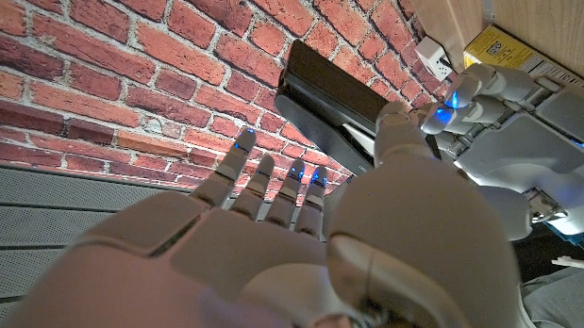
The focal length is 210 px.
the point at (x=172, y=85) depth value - 53.4 centimeters
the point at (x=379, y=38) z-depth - 62.9 centimeters
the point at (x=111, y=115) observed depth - 53.9 centimeters
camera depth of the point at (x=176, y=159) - 68.9 centimeters
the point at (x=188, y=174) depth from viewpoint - 74.7 centimeters
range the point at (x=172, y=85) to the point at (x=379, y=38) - 58.7 centimeters
